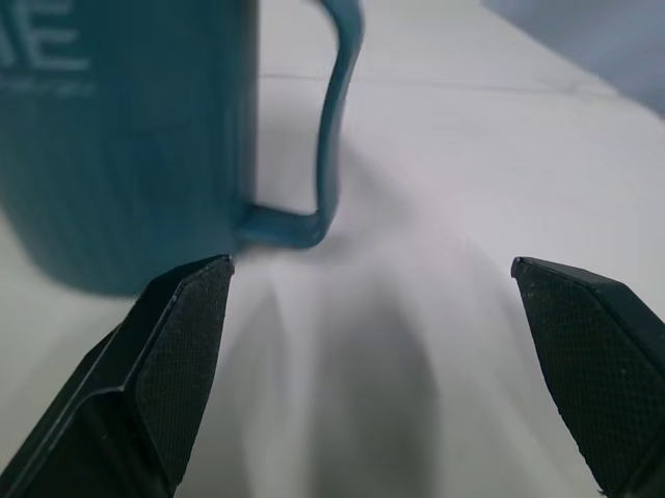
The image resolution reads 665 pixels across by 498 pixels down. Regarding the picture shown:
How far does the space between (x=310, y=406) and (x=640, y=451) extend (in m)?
0.07

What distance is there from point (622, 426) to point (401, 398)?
0.06 m

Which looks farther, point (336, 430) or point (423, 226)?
point (423, 226)

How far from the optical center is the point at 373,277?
145mm

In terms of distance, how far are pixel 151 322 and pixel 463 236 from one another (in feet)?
0.44

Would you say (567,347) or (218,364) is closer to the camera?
(567,347)

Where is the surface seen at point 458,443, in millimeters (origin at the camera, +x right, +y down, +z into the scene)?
(34, 51, 106)

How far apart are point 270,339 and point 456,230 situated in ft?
0.30

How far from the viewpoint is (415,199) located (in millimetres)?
182

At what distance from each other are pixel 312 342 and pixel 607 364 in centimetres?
7.5

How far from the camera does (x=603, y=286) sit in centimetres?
7.4

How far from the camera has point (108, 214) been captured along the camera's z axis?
101 millimetres

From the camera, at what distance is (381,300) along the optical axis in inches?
5.43

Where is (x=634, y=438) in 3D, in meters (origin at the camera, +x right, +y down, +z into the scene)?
(0.046, 0.028, 0.061)

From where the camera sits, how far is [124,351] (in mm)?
61

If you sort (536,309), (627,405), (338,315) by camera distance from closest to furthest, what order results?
(627,405)
(536,309)
(338,315)

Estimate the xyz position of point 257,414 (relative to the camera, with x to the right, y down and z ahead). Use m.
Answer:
(-0.018, 0.042, 0.104)

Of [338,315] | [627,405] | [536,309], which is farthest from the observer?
[338,315]

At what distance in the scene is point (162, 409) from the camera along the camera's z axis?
0.06 meters

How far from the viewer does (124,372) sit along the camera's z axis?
5.8cm

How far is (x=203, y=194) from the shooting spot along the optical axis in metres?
0.11

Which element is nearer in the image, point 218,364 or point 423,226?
point 218,364

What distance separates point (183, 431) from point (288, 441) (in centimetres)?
3.8
